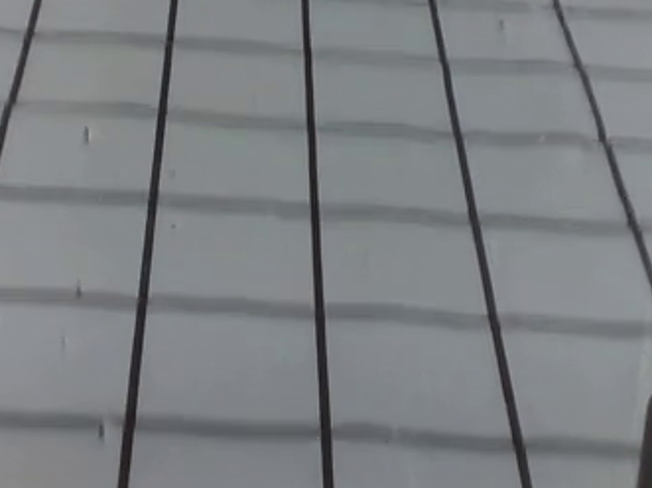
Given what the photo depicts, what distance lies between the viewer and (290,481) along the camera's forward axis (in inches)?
12.25

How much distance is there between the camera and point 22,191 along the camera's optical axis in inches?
14.73

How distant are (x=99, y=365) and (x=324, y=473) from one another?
69 millimetres

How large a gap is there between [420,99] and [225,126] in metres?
0.074

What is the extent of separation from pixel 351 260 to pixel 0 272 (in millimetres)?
106

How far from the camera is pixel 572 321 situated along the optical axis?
0.363 m

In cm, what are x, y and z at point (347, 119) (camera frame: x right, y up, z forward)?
(0.8, 4.4, 42.1)

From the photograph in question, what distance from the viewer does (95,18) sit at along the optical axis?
446 mm

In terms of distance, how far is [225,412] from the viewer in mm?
324

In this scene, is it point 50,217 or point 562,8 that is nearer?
point 50,217

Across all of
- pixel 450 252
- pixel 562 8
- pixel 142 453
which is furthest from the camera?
pixel 562 8

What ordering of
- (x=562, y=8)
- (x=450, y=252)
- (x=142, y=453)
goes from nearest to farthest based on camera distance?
1. (x=142, y=453)
2. (x=450, y=252)
3. (x=562, y=8)

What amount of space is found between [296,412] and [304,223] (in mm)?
74

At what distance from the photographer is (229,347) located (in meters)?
0.340

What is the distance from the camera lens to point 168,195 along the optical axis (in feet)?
1.251

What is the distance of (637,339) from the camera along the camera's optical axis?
361mm

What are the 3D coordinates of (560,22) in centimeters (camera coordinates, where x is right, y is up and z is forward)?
(9.3, 8.9, 47.9)

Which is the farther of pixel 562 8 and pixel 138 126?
pixel 562 8

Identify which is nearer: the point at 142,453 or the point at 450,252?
the point at 142,453

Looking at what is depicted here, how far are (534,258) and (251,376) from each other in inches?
4.06

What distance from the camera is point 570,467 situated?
32.6cm

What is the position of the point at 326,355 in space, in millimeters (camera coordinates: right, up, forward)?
(0, -32, 342)

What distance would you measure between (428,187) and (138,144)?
98 mm
